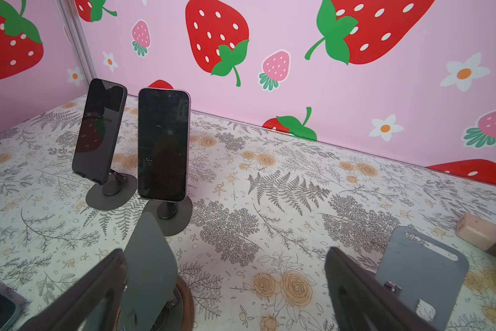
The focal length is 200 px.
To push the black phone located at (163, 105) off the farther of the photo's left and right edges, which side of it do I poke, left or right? left
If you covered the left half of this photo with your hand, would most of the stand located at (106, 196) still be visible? no
